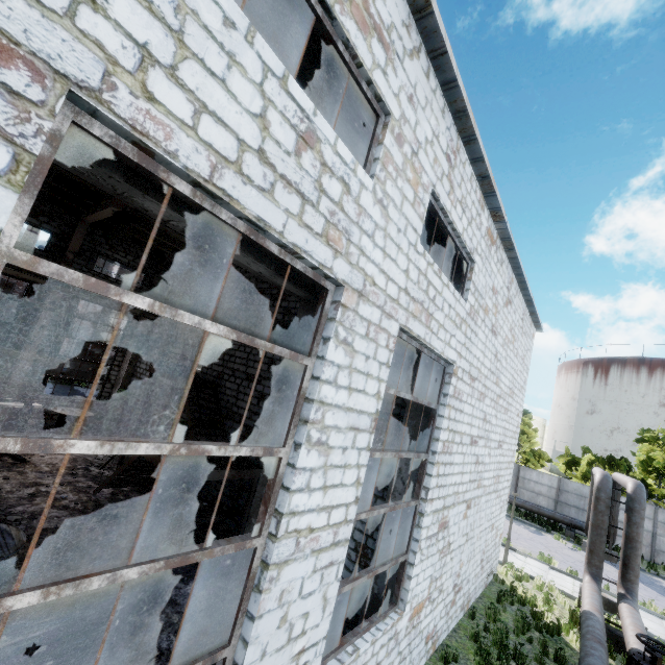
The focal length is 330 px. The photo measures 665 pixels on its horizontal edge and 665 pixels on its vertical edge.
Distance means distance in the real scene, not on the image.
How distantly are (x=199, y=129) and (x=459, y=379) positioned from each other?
23.7 feet

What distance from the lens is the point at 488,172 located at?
23.7 ft

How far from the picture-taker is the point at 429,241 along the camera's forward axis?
9726mm

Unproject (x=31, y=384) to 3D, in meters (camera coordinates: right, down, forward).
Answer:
(-14.36, 2.47, 15.93)

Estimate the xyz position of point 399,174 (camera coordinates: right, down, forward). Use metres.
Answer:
(0.99, -2.32, 4.90)

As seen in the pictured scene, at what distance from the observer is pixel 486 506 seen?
11506 millimetres

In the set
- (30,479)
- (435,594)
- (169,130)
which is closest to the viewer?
(169,130)

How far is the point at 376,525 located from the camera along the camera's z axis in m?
8.32

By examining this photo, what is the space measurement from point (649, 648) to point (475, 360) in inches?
305

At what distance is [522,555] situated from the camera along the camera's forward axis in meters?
17.6

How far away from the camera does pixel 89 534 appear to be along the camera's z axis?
8.82 meters

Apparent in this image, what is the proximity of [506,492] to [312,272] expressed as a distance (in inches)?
586

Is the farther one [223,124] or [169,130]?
[223,124]

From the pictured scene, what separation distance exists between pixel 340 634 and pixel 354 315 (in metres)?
7.76

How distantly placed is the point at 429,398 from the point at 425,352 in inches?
76.7

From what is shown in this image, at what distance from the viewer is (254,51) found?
2852 mm

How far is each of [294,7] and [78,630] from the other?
31.2 feet

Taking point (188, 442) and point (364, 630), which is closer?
point (188, 442)

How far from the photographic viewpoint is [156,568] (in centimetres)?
278

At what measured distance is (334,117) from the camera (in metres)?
6.38

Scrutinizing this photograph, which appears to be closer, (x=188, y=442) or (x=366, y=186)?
(x=188, y=442)

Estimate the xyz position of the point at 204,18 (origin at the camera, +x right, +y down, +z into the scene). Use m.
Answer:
(-0.96, -2.35, 2.50)

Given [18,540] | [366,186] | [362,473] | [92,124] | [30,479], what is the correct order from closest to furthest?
[92,124]
[366,186]
[362,473]
[18,540]
[30,479]
